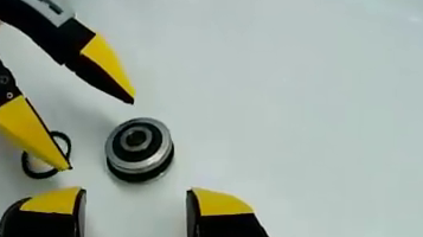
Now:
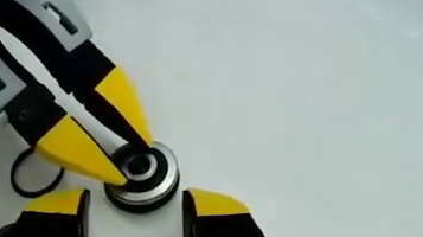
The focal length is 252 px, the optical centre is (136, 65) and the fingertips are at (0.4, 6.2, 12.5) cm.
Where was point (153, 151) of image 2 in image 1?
[148, 125]
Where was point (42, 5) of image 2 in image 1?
out of view
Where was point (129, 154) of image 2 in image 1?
[127, 129]
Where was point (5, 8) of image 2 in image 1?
out of view
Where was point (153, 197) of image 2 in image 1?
[149, 165]
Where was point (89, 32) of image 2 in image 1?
[72, 12]
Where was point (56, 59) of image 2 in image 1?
[47, 36]
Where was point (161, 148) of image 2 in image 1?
[156, 124]
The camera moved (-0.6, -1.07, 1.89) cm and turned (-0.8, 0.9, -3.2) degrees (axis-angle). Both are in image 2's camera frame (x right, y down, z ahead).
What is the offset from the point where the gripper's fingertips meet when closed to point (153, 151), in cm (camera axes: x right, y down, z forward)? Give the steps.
In image 1: (148, 125)
Lens distortion: small
Corrected for the turn = (148, 125) rotated by (0.8, -0.9, 3.2) degrees = (141, 122)
Parallax in y = 122 - 151 = -29 px
Pixels from centre = 122 - 65 = 57 px
Depth = (focal length · move down - pixels from centre · move ahead) / parallax = (252 · (-1.07) - 57 · 1.89) / (-29) = (-269.64 - 107.73) / (-29) = -377.37 / (-29) = 13.0 cm
Right of the camera ≈ 0.9 cm
Down from the camera ≈ 4.6 cm
Offset = (right, down, depth) - fingertips = (0.9, 4.6, 13.0) - (0.4, 6.2, 12.5) = (0.5, -1.6, 0.5) cm
Between the fingers? maybe
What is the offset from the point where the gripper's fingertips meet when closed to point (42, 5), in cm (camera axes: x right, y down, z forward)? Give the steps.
In image 1: out of view, so can't triangulate
Depth ≈ 13.6 cm
Right of the camera ≈ -5.5 cm
Down from the camera ≈ -3.5 cm
Offset = (right, down, depth) - fingertips = (-5.5, -3.5, 13.6) - (0.4, 6.2, 12.5) = (-5.9, -9.7, 1.1) cm
Between the fingers? no
